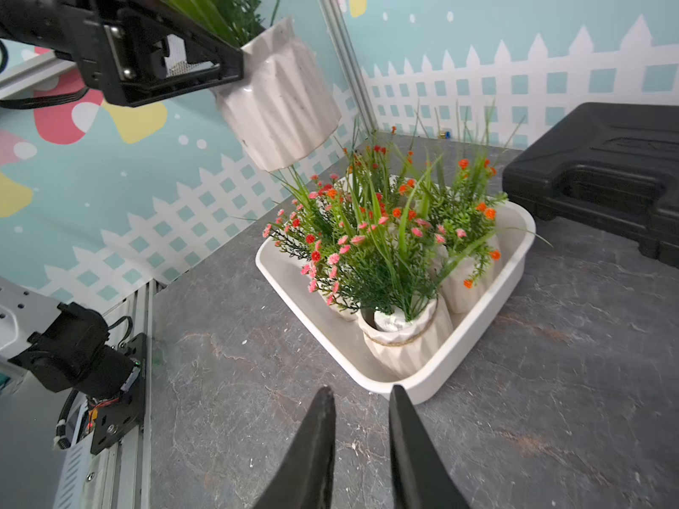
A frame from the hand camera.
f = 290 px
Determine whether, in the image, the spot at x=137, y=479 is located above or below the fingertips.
Below.
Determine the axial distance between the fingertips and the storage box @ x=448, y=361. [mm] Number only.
118
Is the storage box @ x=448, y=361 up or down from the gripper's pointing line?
down
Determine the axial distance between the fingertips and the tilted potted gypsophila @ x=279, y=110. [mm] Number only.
165
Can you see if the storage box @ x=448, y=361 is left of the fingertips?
No.
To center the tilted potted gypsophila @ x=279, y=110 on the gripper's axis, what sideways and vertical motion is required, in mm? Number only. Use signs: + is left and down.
(63, -79)
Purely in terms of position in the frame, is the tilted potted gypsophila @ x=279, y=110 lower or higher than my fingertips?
Higher.
